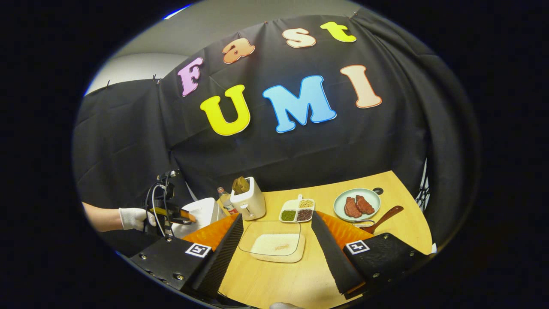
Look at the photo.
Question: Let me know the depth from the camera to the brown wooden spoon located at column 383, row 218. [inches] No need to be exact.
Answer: 9 inches

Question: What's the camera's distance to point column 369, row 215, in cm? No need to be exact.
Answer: 38 centimetres

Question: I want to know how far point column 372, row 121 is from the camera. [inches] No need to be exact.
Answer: 23 inches

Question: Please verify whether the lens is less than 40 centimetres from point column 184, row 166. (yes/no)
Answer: no

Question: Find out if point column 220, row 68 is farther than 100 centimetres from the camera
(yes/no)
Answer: no

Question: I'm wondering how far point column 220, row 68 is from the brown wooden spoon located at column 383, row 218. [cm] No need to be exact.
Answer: 111 centimetres

